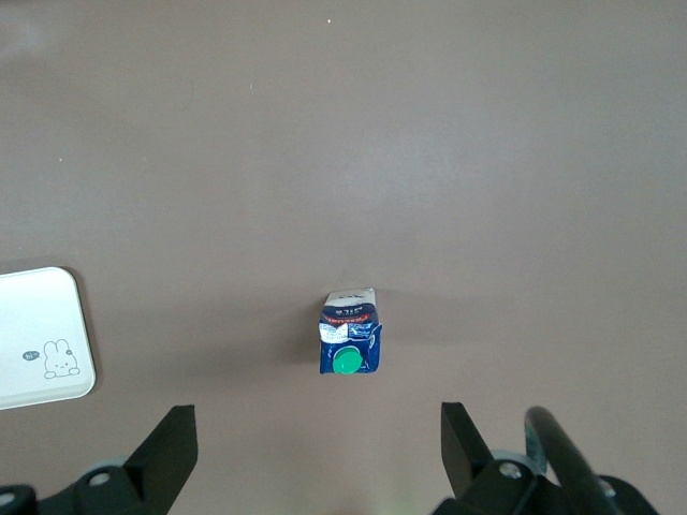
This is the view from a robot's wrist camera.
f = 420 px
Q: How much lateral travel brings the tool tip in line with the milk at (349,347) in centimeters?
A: 1.8 cm to the right
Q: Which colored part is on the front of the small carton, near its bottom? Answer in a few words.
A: a round green cap
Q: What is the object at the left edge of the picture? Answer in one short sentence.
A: It is a white item with rounded corners and a small bunny drawing on it.
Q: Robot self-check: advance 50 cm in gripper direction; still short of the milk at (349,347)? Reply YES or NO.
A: NO
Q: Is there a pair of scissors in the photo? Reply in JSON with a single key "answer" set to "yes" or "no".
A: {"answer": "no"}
